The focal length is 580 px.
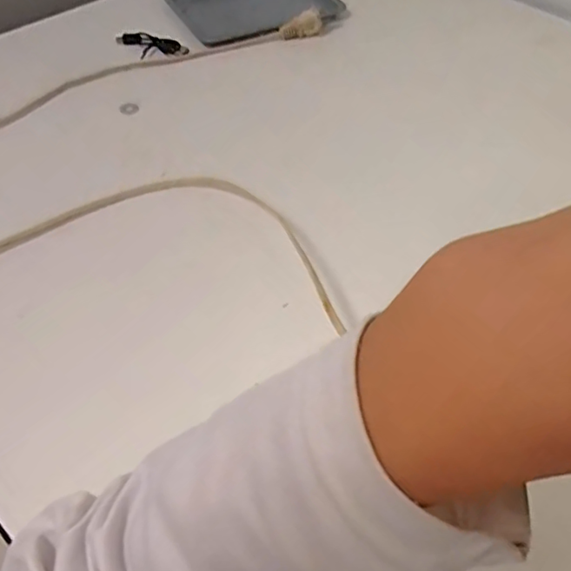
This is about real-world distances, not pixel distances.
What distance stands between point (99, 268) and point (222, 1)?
36.0cm

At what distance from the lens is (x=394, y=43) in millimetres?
634

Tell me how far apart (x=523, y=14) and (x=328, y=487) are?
0.665m

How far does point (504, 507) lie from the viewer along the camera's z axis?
0.171 m

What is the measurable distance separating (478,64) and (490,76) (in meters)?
0.020

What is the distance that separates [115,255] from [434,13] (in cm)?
43.5

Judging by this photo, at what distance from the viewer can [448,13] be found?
24.86 inches

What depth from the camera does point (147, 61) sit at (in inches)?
21.67

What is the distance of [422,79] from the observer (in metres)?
0.662

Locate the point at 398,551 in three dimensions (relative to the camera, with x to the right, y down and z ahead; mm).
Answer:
(24, 57, 122)

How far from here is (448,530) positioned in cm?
12.2

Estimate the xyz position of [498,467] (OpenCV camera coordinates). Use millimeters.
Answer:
(38, 33, 102)

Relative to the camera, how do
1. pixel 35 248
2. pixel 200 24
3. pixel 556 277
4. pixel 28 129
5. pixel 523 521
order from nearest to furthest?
pixel 556 277, pixel 523 521, pixel 35 248, pixel 28 129, pixel 200 24

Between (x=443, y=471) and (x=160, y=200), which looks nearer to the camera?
(x=443, y=471)

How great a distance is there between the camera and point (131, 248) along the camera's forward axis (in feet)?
1.509

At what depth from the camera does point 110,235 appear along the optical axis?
443 millimetres

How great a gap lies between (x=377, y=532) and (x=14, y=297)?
374 mm

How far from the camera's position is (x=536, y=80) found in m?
0.666

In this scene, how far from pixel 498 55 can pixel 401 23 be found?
0.404ft

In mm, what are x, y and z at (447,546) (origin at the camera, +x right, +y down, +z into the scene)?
(36, 58, 127)

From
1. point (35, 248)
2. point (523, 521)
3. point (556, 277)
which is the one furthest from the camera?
point (35, 248)

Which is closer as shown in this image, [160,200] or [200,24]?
[160,200]

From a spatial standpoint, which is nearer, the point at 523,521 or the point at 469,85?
the point at 523,521
